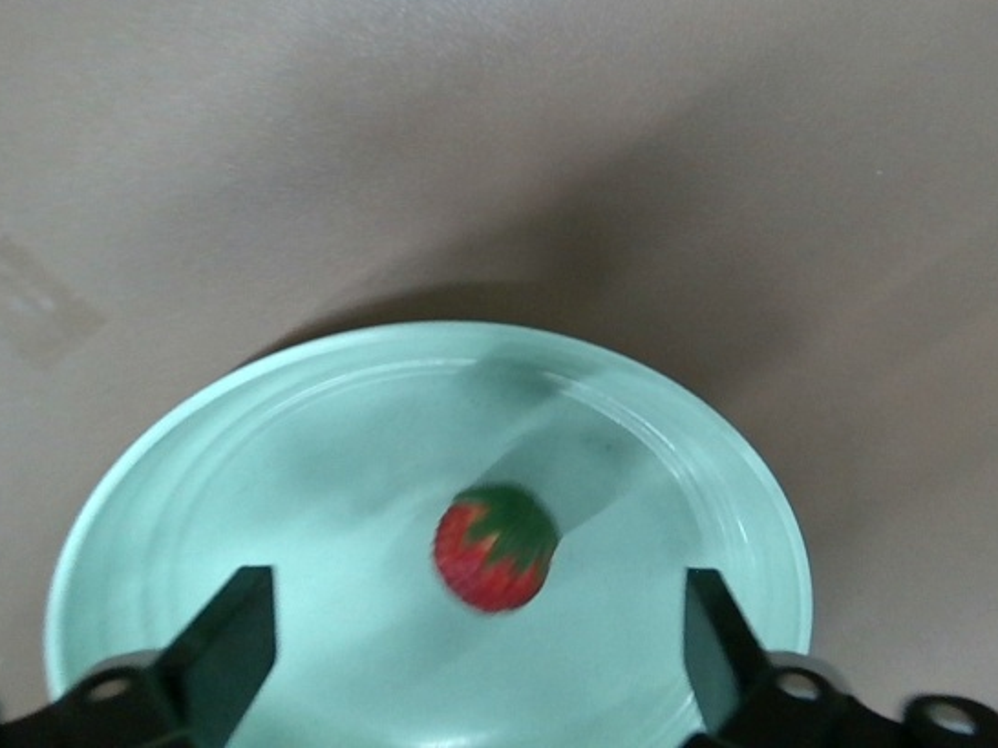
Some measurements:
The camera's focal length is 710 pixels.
Operator: Toward which side of the frame must the pale mint-green round plate near x=315, y=465 be moved to get to the strawberry near x=498, y=538? Say left or right.
Robot: right
Operator: In the camera frame, which vertical direction should the end effector take to move away from the pale mint-green round plate near x=315, y=465: up or down?
Robot: down
Operator: Would the gripper's fingertips be short of the pale mint-green round plate near x=315, y=465 after a 5 cm push forward? Answer yes or no.
Robot: no
